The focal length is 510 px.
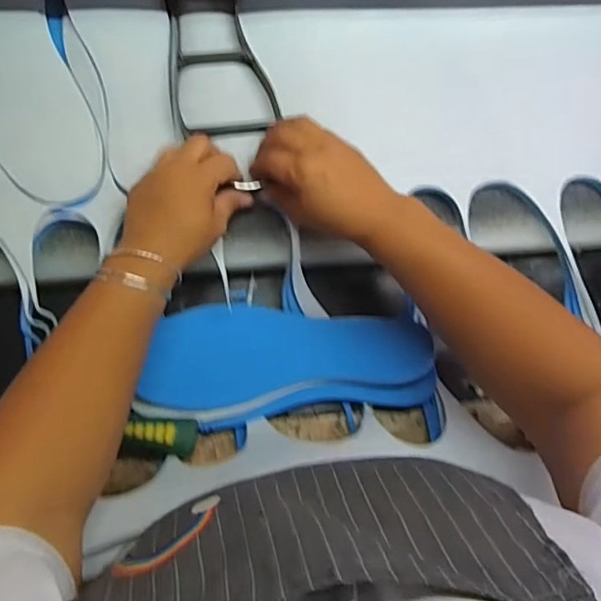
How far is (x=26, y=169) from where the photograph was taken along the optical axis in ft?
1.452

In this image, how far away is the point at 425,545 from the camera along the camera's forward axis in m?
0.254

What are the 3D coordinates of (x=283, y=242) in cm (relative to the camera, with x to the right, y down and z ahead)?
(-1.7, -5.8, 49.3)

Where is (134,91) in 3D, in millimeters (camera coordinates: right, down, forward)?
(-162, -205, 473)

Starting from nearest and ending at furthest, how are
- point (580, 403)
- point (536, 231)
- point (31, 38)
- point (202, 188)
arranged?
point (580, 403) < point (202, 188) < point (31, 38) < point (536, 231)

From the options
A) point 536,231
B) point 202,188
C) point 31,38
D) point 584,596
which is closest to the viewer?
point 584,596

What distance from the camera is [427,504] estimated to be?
10.95 inches

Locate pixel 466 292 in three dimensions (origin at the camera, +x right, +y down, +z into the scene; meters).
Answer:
(0.124, -0.008, 0.397)

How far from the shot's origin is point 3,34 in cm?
45.2

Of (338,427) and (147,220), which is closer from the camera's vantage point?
(147,220)

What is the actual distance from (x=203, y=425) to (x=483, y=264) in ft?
0.886

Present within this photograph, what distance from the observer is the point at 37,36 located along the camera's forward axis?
459mm

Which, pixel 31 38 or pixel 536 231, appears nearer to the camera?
pixel 31 38

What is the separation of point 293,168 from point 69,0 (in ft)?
0.974

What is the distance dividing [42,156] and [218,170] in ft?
0.559

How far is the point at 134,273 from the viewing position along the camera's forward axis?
0.389m

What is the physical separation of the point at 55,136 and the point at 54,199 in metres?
0.061

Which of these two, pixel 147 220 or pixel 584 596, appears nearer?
pixel 584 596

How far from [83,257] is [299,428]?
0.258 m

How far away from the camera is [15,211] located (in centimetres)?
43.3

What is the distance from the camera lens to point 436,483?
0.294m

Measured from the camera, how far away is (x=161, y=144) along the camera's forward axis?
47.6 cm

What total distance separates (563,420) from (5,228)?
467mm
